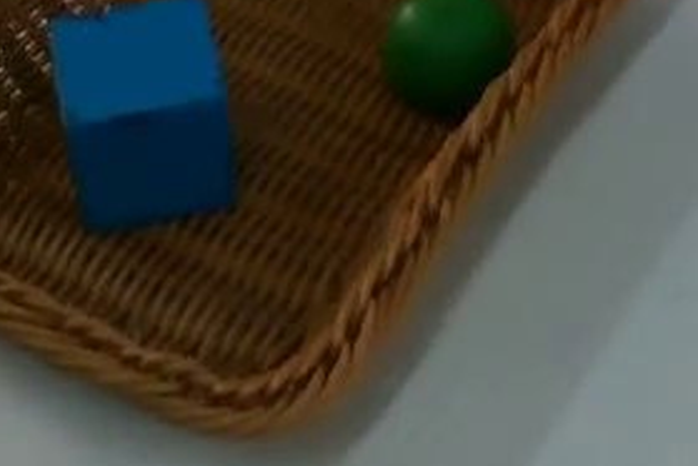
**Question:** A pointer held at the green ball should indicate the blue cube seen at (136, 68). Which way in the image does it aim horizontally, right or left?
**Answer:** left

**Question:** If the green ball is going to bump into the blue cube seen at (136, 68) by moving sideways, it has to move which way in the picture, left or right?
**Answer:** left

